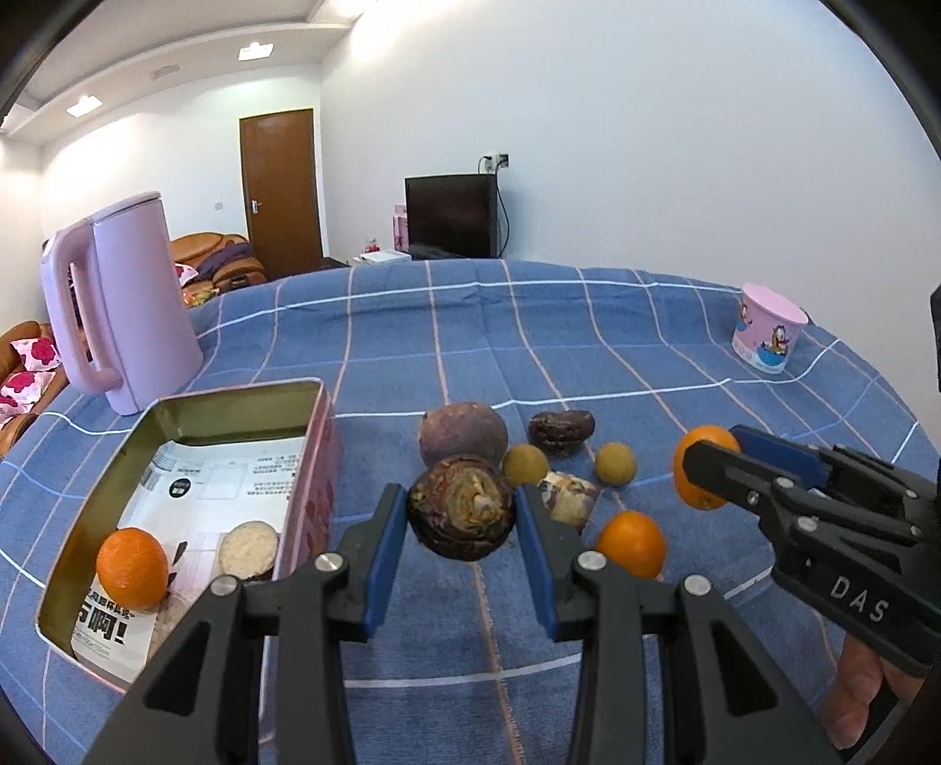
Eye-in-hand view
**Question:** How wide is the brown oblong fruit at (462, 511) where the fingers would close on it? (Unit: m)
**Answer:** 0.035 meters.

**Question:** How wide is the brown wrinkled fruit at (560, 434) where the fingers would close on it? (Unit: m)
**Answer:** 0.027 meters.

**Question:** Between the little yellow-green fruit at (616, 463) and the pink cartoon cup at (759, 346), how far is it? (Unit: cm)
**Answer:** 31.7 centimeters.

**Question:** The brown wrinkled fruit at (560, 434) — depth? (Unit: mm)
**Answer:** 211 millimeters.

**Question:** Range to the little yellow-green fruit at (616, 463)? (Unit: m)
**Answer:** 0.192 meters.

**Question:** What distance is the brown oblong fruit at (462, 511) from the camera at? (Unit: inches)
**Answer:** 4.3 inches.

